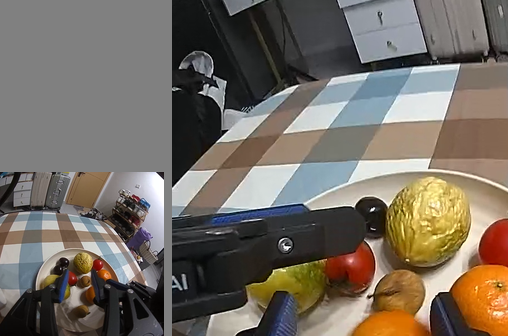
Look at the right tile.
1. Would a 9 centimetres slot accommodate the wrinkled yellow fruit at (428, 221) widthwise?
Yes
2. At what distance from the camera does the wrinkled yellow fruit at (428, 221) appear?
It's 16.6 centimetres away.
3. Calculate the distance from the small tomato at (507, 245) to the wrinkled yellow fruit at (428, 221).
I'd say 4.1 centimetres.
